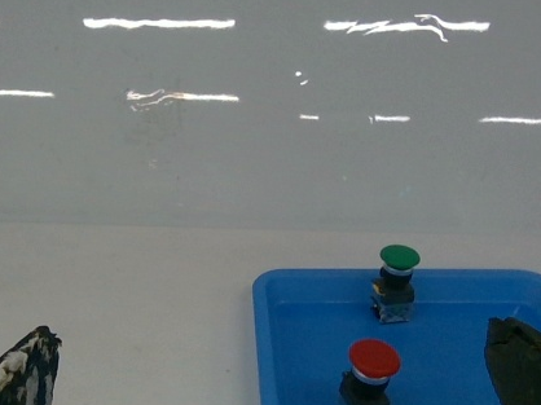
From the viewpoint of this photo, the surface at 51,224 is sixty-nine centimetres away.
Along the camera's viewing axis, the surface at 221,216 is seventy-two centimetres out.
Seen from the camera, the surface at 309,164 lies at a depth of seventy-one centimetres.
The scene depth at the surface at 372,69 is sixty-nine centimetres.
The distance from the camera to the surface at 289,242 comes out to sixty-eight centimetres.
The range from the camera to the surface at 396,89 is seventy centimetres.
